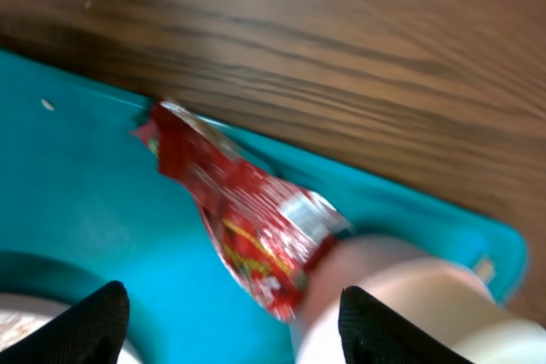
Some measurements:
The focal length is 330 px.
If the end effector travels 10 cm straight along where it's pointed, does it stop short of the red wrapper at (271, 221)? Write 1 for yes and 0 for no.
0
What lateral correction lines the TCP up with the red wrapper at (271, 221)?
1.8 cm right
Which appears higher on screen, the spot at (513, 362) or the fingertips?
the fingertips
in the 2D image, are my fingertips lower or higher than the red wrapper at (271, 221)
lower
